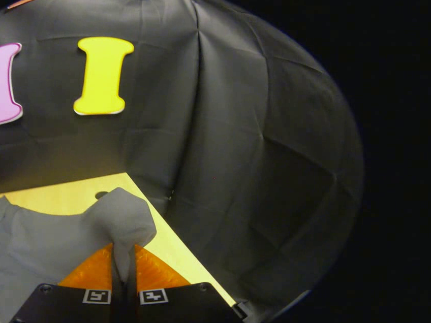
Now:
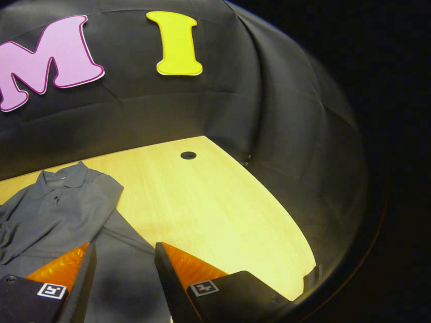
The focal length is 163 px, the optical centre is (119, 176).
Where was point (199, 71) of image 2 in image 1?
[120, 109]
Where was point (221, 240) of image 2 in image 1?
hidden
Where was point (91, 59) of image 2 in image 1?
[12, 97]
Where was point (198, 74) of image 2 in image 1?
[119, 112]
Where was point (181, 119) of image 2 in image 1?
[99, 157]
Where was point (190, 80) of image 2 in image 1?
[111, 118]
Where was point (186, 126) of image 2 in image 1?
[106, 164]
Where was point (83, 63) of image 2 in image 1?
[4, 101]
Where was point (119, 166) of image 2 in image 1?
[38, 203]
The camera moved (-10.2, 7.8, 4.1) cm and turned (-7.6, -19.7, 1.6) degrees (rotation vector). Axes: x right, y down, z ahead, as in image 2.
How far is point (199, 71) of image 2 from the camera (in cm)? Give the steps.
Match in image 1: (120, 109)
Lens distortion: too large to triangulate
Estimated depth ≈ 37.6 cm
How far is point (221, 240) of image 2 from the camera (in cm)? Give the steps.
Match in image 1: hidden, so can't triangulate
Estimated depth ≈ 23.2 cm
